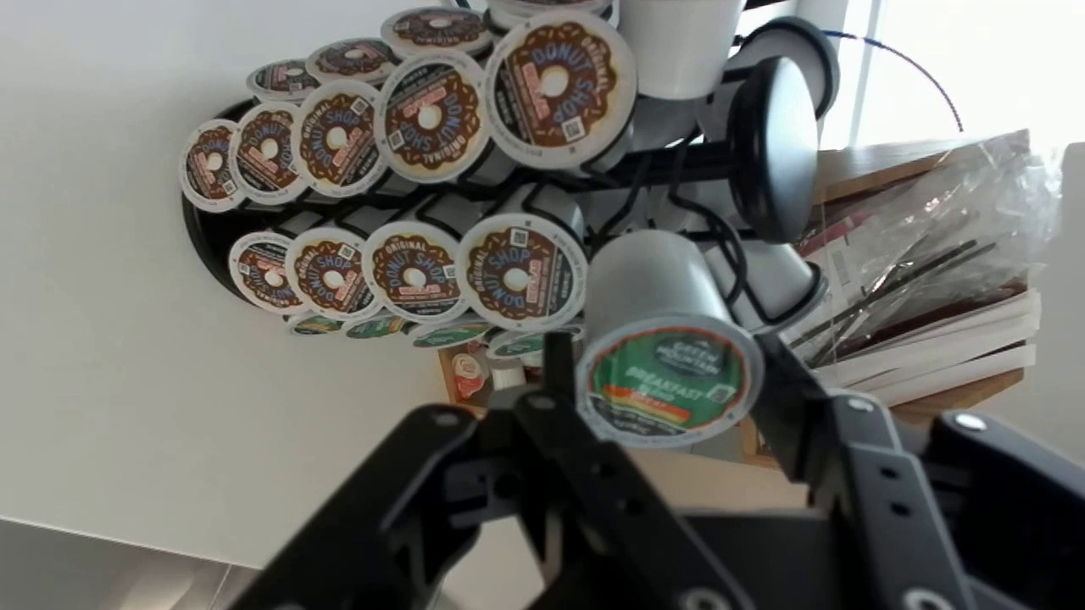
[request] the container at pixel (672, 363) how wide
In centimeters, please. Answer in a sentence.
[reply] Edge to edge, the container at pixel (672, 363) spans 4.0 cm.
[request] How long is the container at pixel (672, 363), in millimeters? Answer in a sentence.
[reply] Measured end to end, the container at pixel (672, 363) is approximately 58 mm.
